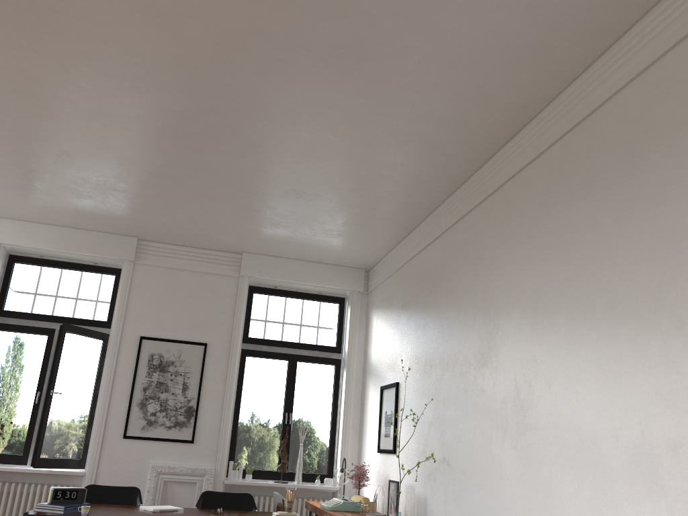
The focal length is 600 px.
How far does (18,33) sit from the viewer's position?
4152mm

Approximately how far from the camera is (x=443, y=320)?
601cm

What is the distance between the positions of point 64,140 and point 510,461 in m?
4.85

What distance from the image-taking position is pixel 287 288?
8.95m

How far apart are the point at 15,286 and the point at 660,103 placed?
7871mm

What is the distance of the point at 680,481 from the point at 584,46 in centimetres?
267

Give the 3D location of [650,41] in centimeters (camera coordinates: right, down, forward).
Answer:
(179, -134, 348)

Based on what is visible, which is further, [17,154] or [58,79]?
[17,154]

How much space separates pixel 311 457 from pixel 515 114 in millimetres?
5652

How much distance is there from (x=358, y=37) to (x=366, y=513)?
4786 millimetres

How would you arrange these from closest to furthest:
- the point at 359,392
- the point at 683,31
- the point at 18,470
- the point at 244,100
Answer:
1. the point at 683,31
2. the point at 244,100
3. the point at 18,470
4. the point at 359,392

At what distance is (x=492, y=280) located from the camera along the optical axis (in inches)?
200

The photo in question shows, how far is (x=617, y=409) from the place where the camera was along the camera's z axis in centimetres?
337

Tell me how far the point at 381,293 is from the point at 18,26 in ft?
17.6

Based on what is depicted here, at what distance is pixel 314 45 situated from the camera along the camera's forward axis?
4050mm

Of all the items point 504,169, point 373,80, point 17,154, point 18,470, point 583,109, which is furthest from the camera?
point 18,470

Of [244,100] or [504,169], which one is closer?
[244,100]

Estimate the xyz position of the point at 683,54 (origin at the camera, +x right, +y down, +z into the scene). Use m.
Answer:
(1.85, -1.18, 3.25)

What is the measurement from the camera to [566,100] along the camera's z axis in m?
4.27

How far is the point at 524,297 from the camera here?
453 centimetres

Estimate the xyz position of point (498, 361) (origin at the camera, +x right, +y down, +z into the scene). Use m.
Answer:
(1.24, 0.72, 4.78)

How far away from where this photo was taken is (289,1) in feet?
12.0

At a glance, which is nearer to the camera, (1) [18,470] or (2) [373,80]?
(2) [373,80]
